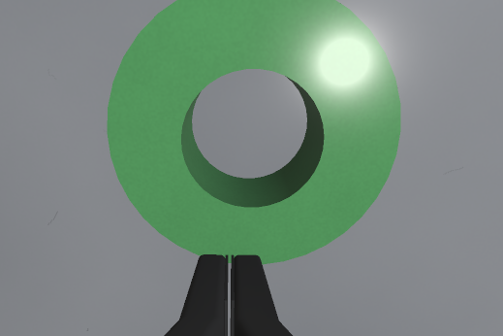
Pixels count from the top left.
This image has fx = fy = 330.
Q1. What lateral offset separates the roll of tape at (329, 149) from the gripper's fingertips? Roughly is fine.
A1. Estimate: 1in to the right.

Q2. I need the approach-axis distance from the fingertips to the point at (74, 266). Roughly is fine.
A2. The point at (74, 266) is 1in ahead.

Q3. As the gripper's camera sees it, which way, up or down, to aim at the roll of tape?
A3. The gripper should go up.

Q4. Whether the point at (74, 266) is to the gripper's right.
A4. No

